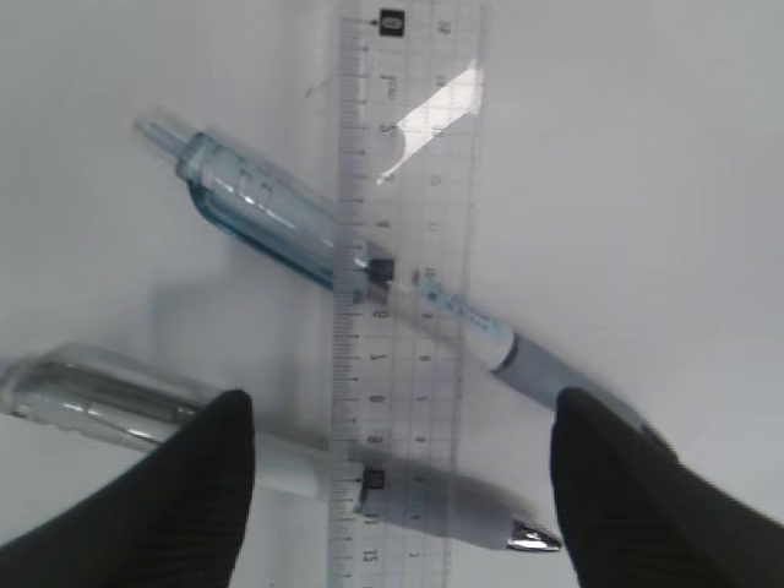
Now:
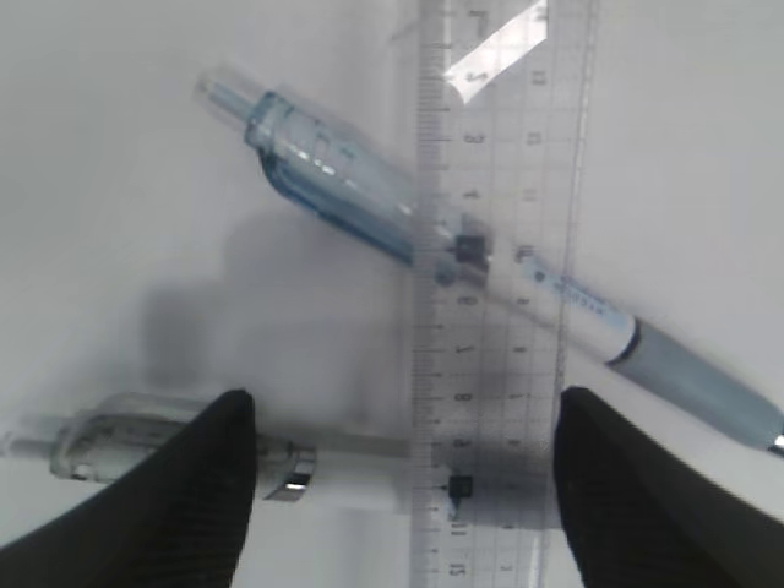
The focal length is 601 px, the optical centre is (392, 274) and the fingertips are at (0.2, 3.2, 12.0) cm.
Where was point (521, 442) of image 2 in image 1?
[426, 440]
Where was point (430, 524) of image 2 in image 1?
[346, 514]
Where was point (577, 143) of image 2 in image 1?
[471, 186]
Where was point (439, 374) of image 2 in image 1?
[356, 378]
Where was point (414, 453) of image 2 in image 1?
[333, 448]
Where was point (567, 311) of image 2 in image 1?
[464, 326]
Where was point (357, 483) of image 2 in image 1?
[283, 469]
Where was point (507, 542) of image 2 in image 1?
[414, 530]
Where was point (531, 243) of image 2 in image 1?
[433, 267]
